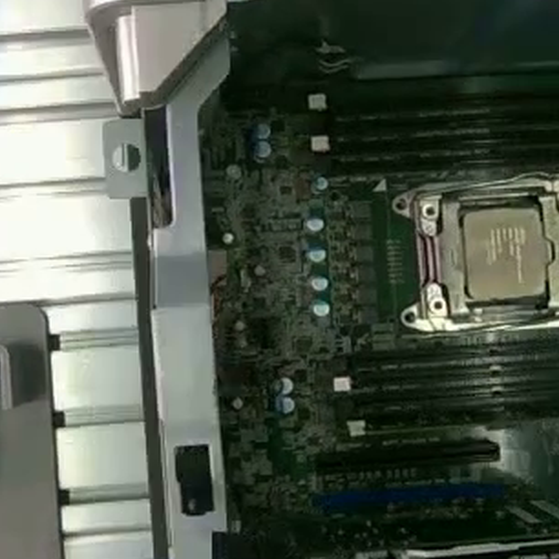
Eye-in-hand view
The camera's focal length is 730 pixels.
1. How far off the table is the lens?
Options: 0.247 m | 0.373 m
0.373 m
